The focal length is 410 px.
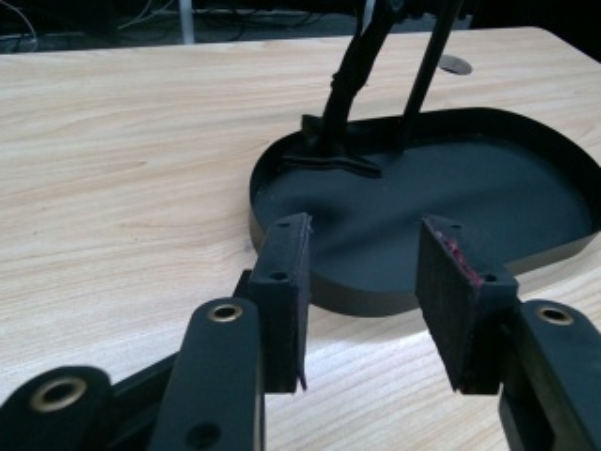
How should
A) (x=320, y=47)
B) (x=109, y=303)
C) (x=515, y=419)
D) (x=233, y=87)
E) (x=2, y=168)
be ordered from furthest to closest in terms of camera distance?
(x=320, y=47) > (x=233, y=87) > (x=2, y=168) > (x=109, y=303) > (x=515, y=419)

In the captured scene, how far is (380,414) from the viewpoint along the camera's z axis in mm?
208

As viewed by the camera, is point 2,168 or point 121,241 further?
point 2,168

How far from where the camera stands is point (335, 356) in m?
0.23

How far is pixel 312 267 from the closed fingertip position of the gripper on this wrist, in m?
0.15

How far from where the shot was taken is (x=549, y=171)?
1.183ft

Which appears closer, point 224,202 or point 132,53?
point 224,202

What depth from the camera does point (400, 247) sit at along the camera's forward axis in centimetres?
28.3

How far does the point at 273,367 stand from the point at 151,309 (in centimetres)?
17.4

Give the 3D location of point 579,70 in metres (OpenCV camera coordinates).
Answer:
(0.379, -0.211, 0.528)

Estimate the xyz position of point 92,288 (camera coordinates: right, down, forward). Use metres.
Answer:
(-0.118, 0.036, 0.238)

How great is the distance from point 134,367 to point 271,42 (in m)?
0.38

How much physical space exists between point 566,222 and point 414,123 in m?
0.15

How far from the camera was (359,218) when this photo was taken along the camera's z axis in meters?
0.29

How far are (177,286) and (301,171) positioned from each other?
131 millimetres

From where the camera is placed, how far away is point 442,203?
316 millimetres

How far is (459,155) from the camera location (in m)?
0.36

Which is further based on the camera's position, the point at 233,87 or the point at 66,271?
the point at 233,87

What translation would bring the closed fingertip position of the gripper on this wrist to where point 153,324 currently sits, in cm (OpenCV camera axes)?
(-9.7, 4.6, 11.5)

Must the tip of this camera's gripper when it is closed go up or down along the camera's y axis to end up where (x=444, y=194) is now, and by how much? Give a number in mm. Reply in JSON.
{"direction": "up", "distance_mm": 33}

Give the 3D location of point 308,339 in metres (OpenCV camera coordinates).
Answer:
(0.005, 0.064, 0.231)

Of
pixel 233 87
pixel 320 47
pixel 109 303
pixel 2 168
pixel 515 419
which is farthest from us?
pixel 320 47

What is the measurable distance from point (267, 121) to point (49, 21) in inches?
63.10

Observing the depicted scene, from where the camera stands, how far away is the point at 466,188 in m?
0.33

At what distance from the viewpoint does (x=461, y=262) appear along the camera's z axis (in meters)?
0.08

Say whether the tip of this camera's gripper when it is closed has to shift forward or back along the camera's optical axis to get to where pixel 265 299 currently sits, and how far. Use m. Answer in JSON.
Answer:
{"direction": "back", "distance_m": 0.037}

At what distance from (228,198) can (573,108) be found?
421 mm
